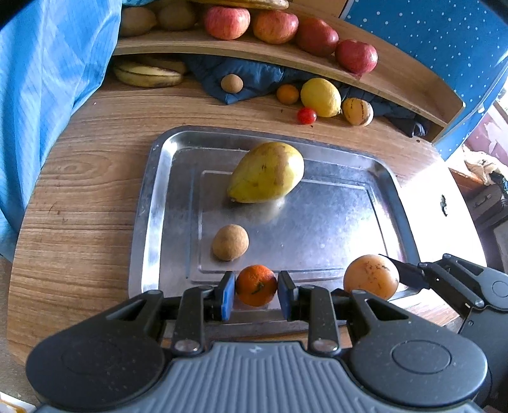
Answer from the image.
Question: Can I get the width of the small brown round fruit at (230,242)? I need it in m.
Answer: Width-wise, the small brown round fruit at (230,242) comes in at 0.032 metres.

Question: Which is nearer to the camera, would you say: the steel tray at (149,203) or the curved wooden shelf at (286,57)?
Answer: Between the curved wooden shelf at (286,57) and the steel tray at (149,203), the nearer to the camera turns out to be the steel tray.

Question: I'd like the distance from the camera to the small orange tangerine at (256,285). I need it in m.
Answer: Measured from the camera, the small orange tangerine at (256,285) is 0.135 metres away.

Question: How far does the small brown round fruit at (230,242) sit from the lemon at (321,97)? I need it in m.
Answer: The straight-line distance between the lemon at (321,97) and the small brown round fruit at (230,242) is 0.244 metres.

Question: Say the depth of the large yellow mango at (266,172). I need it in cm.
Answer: From the viewpoint of this photo, the large yellow mango at (266,172) is 18.9 centimetres away.

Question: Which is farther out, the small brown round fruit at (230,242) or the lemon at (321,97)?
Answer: Between the small brown round fruit at (230,242) and the lemon at (321,97), the greater distance from the camera belongs to the lemon.

